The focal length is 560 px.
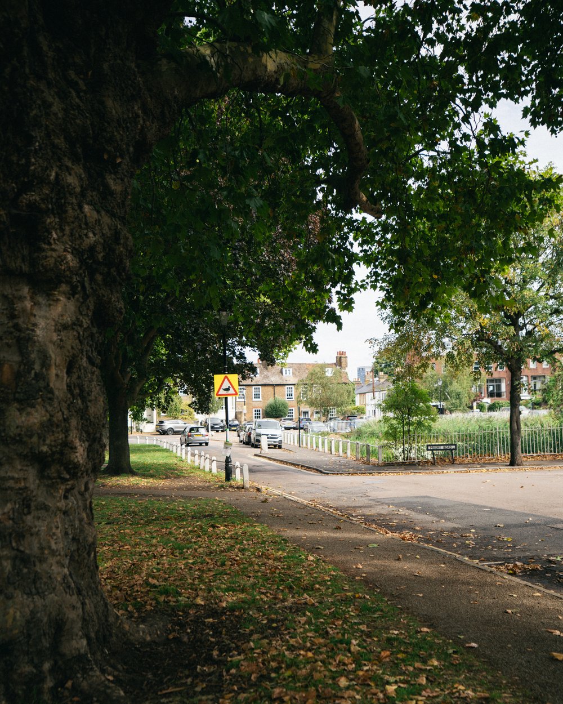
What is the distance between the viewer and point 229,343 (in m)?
21.0

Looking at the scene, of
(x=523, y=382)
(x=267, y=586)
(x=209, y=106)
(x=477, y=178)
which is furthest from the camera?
(x=523, y=382)

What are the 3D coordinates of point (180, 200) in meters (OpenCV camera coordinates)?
(-1.23, -1.84, 6.80)

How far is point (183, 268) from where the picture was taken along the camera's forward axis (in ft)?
40.3

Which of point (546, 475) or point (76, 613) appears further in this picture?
point (546, 475)

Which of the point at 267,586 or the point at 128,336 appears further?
the point at 128,336

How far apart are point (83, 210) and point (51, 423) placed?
150 cm

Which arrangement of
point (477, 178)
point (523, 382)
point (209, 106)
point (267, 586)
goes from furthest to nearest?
point (523, 382), point (209, 106), point (477, 178), point (267, 586)

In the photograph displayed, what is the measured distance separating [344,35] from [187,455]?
903 inches

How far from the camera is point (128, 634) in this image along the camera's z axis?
4277mm

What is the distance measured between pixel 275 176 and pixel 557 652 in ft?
26.5

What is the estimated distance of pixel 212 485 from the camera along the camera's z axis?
17.8 m

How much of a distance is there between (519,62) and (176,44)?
4.98 meters

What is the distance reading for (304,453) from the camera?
31.7 metres

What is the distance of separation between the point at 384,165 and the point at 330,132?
101cm

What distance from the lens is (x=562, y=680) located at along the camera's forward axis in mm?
4020

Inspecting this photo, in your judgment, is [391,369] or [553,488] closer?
[553,488]

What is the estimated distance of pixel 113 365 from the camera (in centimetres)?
1867

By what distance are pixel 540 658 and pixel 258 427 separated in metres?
35.5

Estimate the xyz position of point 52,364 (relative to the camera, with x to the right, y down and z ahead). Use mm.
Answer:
(-1509, 80, 3695)

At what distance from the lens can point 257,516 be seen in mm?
11180

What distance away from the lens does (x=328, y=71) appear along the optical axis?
6.09 metres

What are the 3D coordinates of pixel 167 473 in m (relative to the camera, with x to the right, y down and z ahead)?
(-4.40, 4.68, 21.62)
